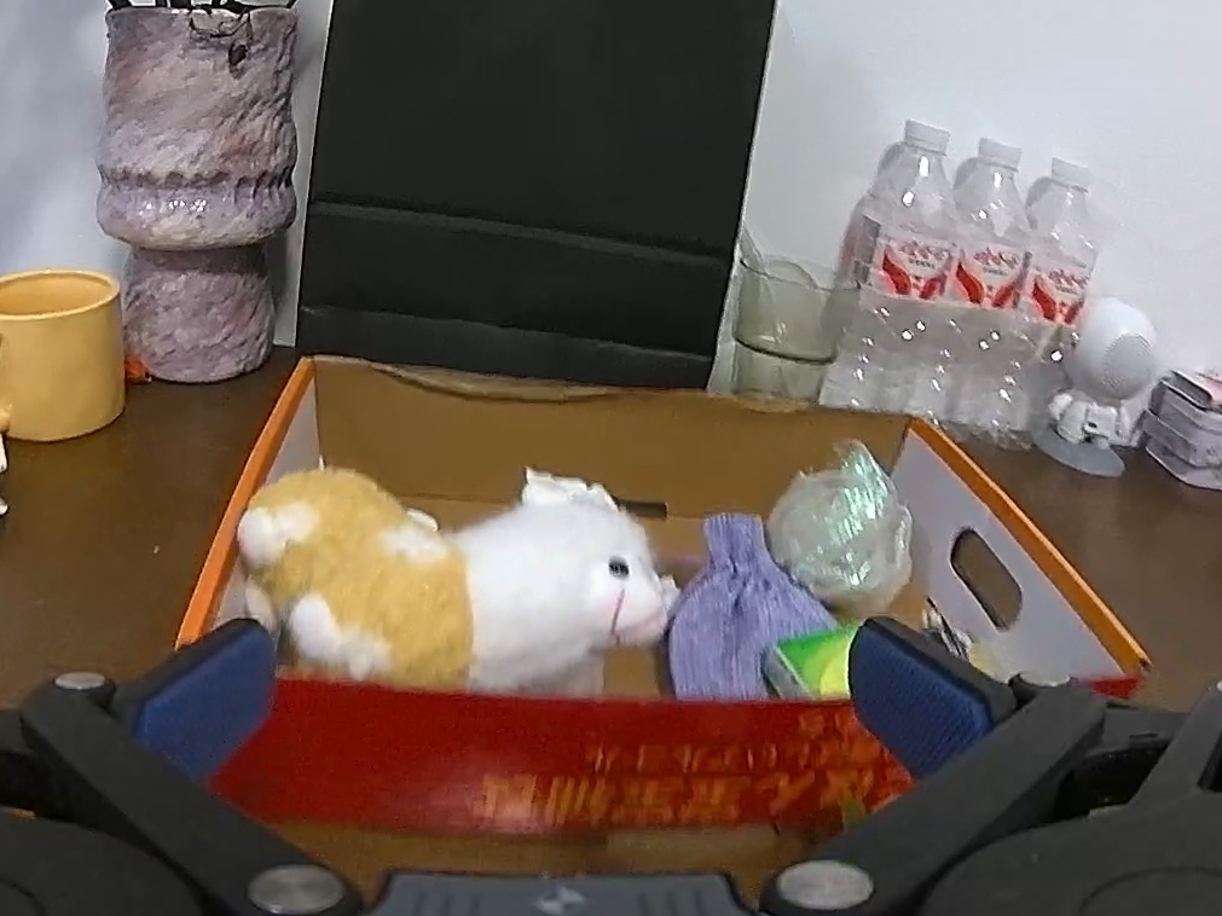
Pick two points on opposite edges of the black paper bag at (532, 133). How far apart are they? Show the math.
Physical span ~ 24.8 cm
Edges: (320, 106), (747, 162)
Apparent span = sqrt((747 - 320)**2 + (162 - 106)**2) = 431 px
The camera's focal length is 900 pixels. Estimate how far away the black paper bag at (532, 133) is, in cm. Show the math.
Distance = focal length * physical span / apparent span = 900 * 24.8 / 431 = 51.8 cm
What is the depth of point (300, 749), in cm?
24.0
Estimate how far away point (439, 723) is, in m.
0.24
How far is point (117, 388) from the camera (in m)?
0.49
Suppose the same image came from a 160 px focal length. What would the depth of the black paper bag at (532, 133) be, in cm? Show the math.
Distance = focal length * physical span / apparent span = 160 * 24.8 / 431 = 9.2 cm
